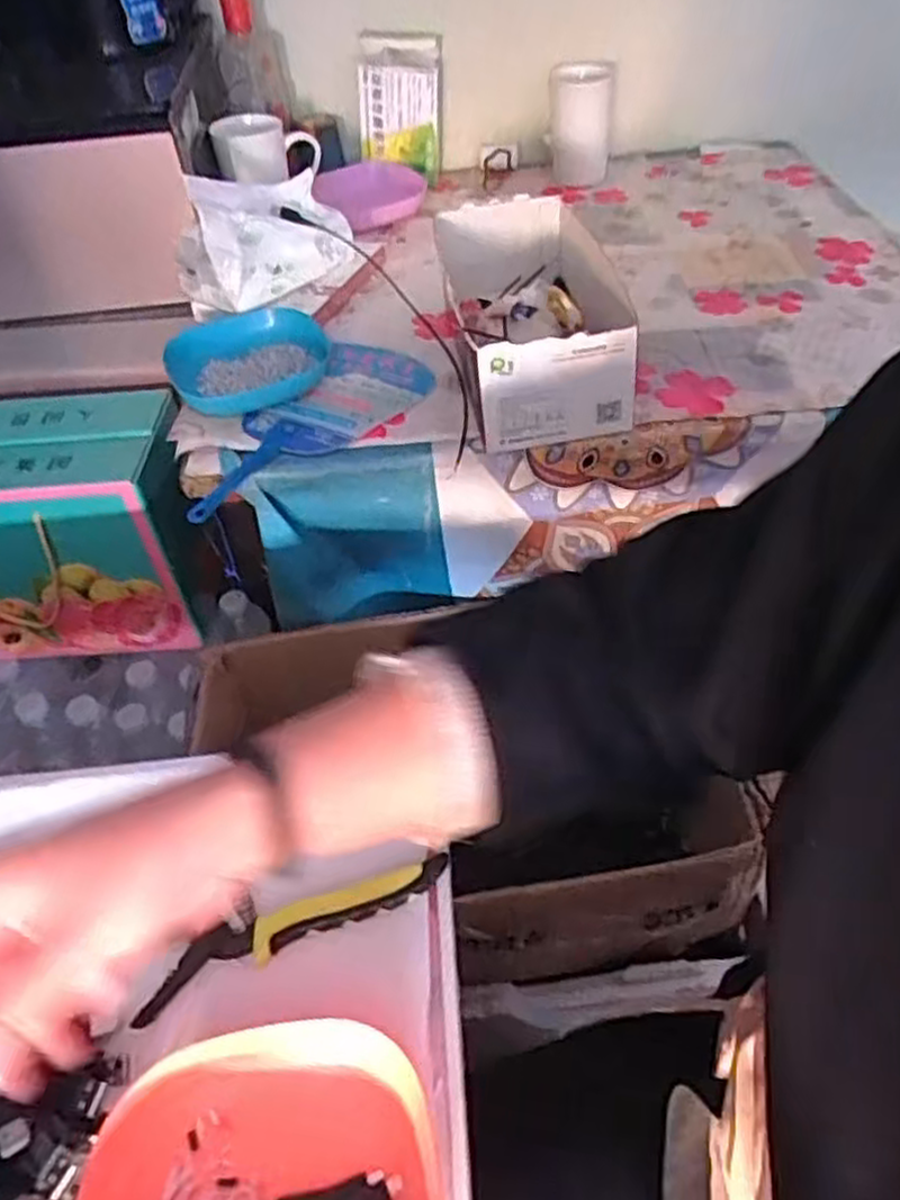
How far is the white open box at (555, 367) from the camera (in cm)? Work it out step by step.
Endpoints: (515, 195), (574, 440)
Actual span: about 22.0 cm
Span in pixels = sqrt((574 - 515)^2 + (440 - 195)^2) = 252 px
Focal length: about 830 px
Distance from the camera = focal length * actual span / span in pixels = 830 * 22.0 / 252 = 72.5 cm
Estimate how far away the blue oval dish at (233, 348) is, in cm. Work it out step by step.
Endpoints: (170, 382), (330, 341)
Actual span: about 15.0 cm
Span in pixels = sqrt((330 - 170)^2 + (382 - 341)^2) = 165 px
Distance from the camera = focal length * actual span / span in pixels = 830 * 15.0 / 165 = 75.5 cm
